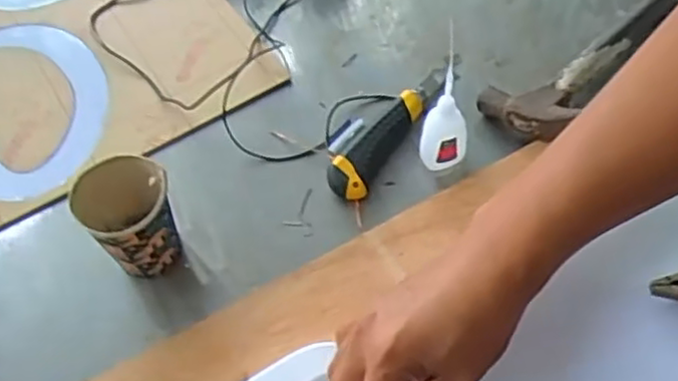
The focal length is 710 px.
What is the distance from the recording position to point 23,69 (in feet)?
2.527

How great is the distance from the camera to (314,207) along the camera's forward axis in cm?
65.0

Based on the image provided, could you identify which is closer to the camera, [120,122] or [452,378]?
[452,378]

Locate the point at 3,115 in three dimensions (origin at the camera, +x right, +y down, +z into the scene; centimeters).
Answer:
(-34.8, -7.7, 73.3)

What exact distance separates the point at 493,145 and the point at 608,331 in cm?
21.9

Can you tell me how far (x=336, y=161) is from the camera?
2.134 feet

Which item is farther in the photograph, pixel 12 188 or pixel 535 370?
pixel 12 188

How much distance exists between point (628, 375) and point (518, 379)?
0.272ft

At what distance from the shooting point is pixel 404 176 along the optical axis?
26.17 inches

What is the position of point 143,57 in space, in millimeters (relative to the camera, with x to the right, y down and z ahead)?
(-212, -145, 770)

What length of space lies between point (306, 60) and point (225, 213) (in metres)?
0.196

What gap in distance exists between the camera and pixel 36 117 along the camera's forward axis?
2.397 feet

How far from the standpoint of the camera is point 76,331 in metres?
0.632

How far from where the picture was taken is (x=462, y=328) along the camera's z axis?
387mm

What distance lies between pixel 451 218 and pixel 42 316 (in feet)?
1.223

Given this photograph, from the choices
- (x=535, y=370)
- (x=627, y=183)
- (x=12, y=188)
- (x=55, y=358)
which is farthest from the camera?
(x=12, y=188)

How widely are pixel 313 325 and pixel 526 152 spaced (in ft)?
0.829

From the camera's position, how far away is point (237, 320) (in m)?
0.574

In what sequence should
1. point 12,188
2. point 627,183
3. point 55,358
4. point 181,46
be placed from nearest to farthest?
point 627,183, point 55,358, point 12,188, point 181,46

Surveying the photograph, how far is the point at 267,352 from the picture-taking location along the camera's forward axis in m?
0.557

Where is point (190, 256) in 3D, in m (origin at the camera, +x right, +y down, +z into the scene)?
(-0.132, 0.058, 0.629)

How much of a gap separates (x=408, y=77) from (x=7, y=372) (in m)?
0.465

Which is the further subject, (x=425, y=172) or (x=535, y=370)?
(x=425, y=172)
